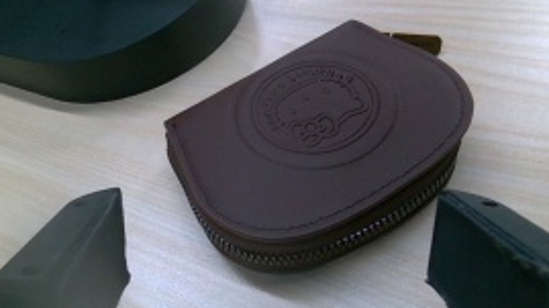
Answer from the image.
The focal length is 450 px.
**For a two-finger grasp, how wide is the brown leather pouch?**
10.7 centimeters.

